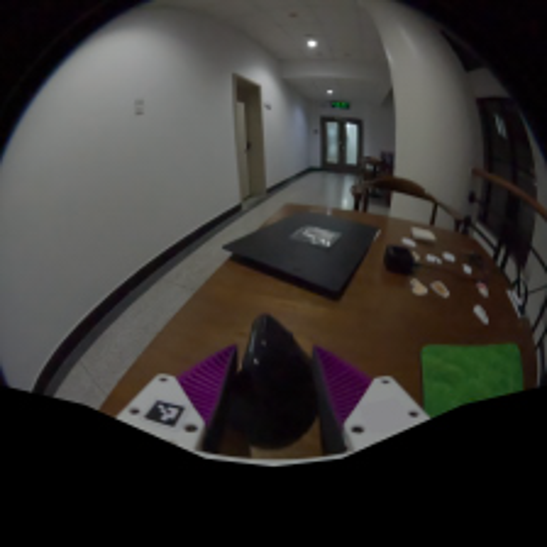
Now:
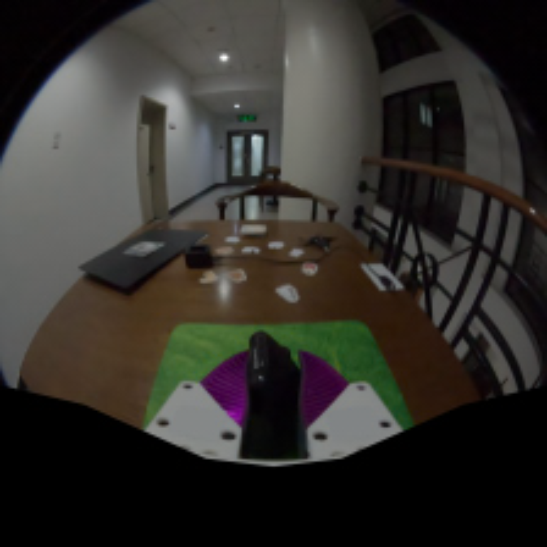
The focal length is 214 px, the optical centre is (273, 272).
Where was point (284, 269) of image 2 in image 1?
[467, 287]
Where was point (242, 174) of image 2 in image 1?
[338, 161]
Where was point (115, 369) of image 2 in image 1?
hidden
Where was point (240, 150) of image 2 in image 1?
[335, 136]
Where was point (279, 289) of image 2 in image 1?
[475, 309]
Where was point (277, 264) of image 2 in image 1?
[462, 281]
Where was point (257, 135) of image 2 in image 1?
[351, 123]
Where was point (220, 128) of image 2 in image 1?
[314, 112]
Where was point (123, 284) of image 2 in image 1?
[330, 286]
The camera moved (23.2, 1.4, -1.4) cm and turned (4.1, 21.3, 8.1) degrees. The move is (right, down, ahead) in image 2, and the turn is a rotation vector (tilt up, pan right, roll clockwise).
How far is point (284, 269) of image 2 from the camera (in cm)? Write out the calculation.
Same point in image 1: (467, 287)
Lens distortion: too large to triangulate
Estimated depth ≈ 40.2 cm
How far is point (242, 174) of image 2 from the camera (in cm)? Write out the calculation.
Same point in image 1: (338, 161)
Lens distortion: too large to triangulate
Estimated depth ≈ 608.5 cm
